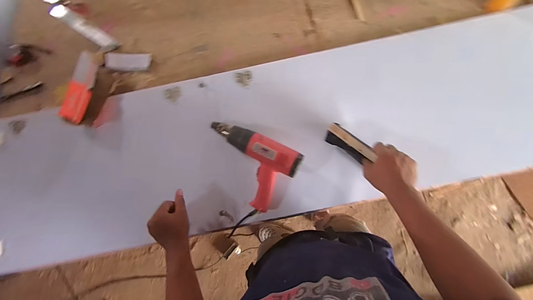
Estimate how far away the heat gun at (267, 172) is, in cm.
61.3
